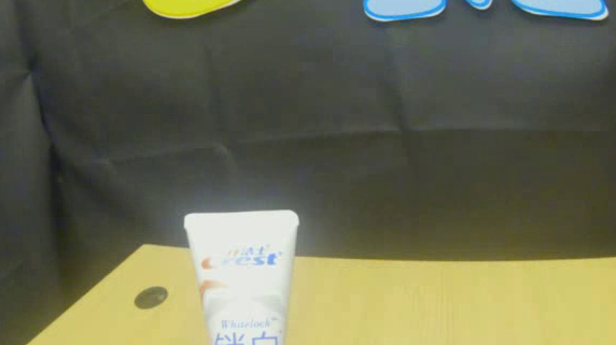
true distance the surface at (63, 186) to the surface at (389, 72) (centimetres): 80.1
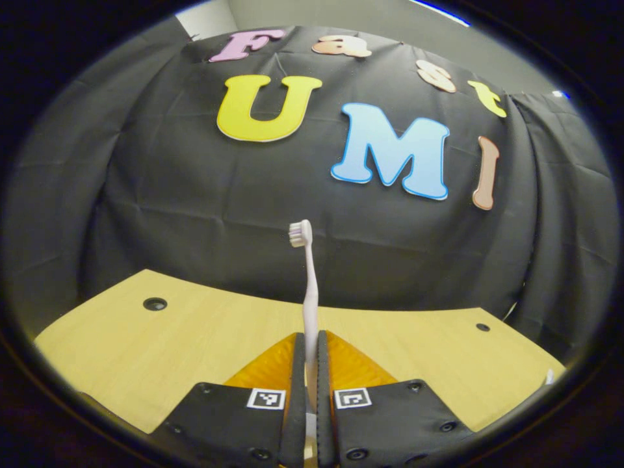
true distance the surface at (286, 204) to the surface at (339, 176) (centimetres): 15.6
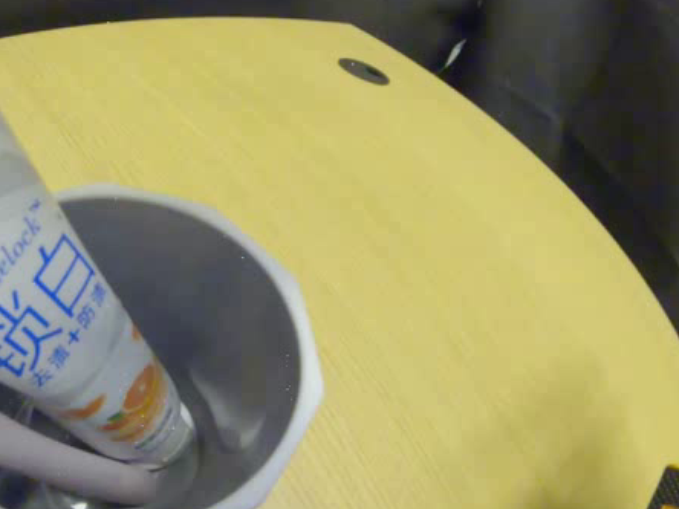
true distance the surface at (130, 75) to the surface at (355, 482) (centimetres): 34.3
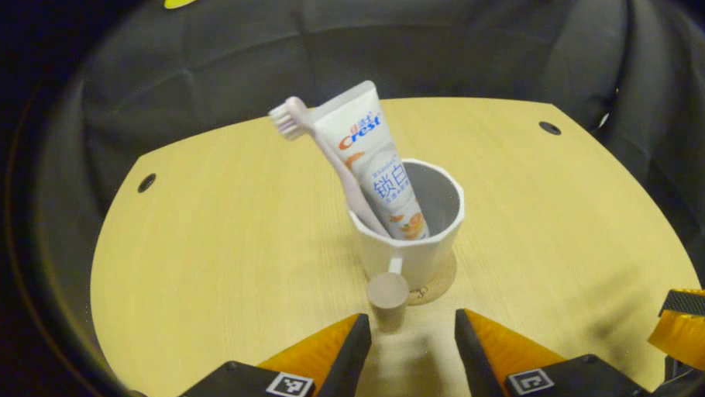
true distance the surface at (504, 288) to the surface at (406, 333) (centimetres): 11.1
